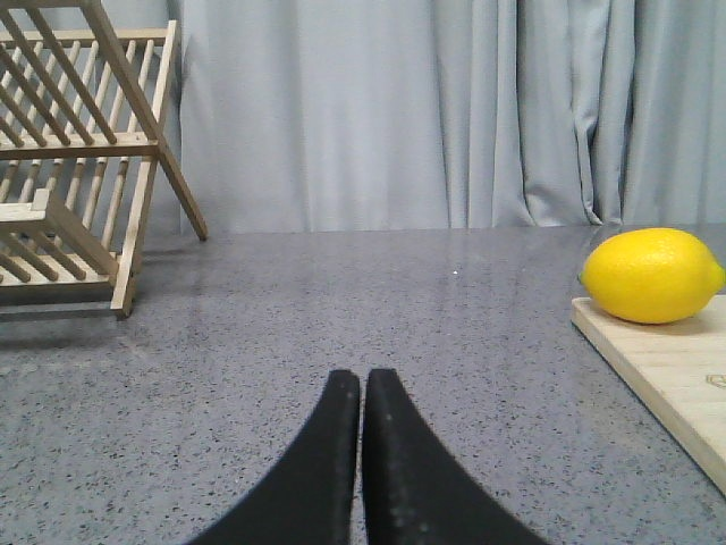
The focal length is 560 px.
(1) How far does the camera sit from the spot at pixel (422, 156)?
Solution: The spot at pixel (422, 156) sits about 29.6 in away.
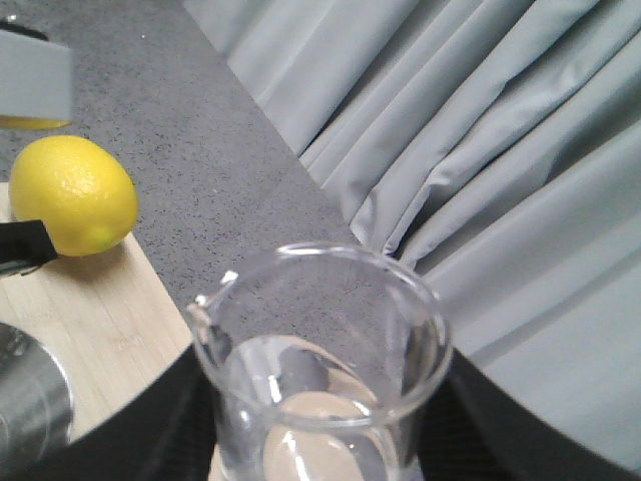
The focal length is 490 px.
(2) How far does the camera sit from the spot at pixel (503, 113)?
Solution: The spot at pixel (503, 113) sits about 20.0 in away.
